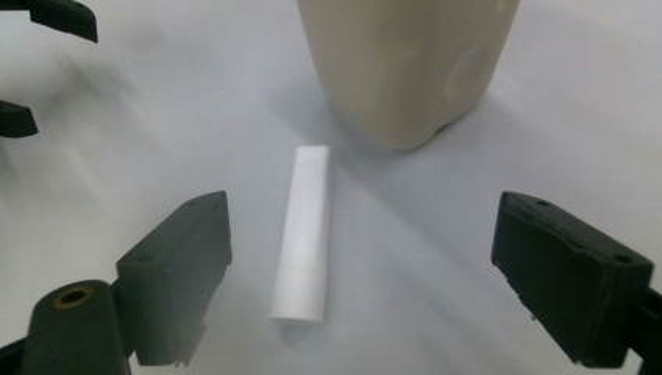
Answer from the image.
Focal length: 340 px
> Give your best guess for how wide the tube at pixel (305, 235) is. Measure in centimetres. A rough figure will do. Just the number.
2
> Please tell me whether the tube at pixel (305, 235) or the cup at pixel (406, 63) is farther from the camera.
tube
